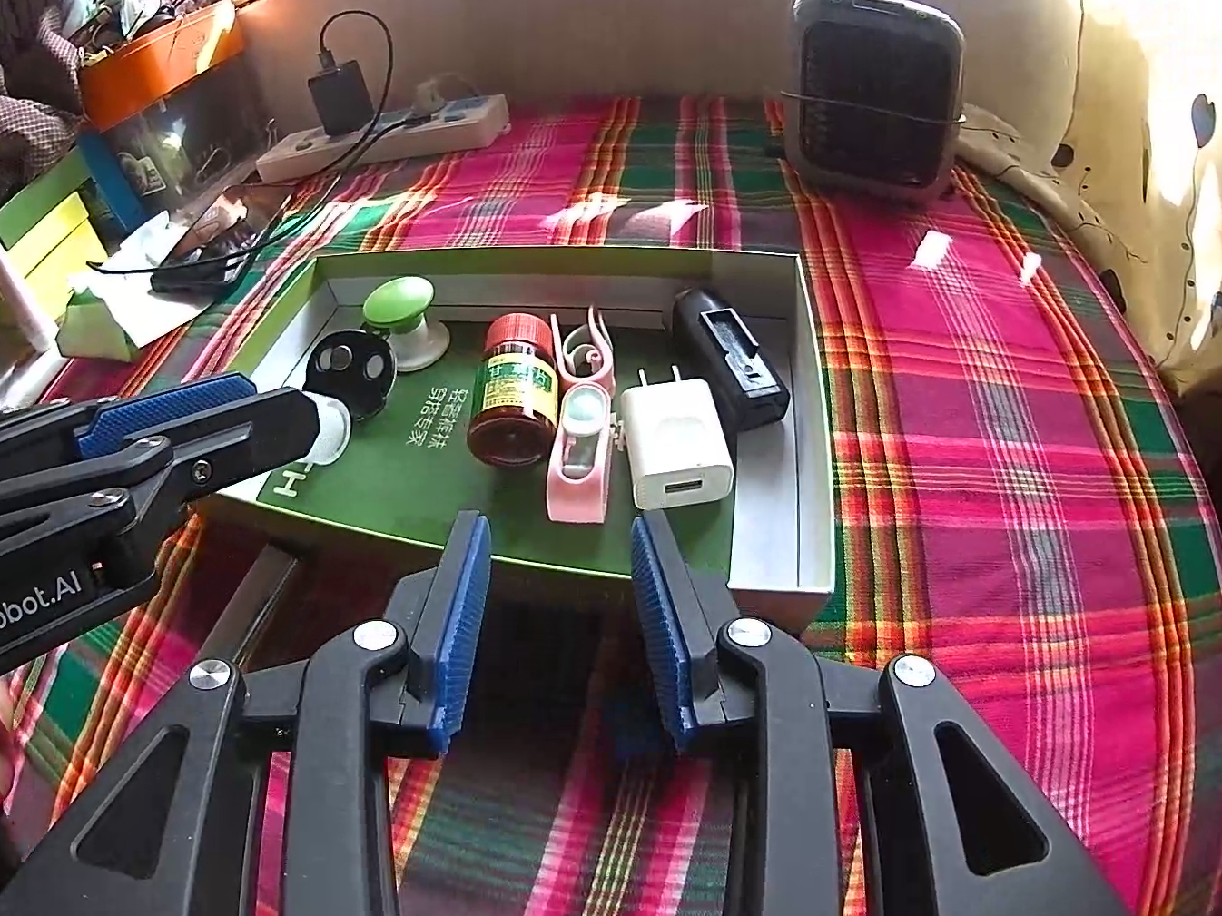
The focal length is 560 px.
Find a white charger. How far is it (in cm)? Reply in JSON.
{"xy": [676, 448], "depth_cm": 17.7}
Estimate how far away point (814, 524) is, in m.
0.152
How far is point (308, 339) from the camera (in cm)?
27.7
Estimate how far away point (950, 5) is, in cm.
31.4
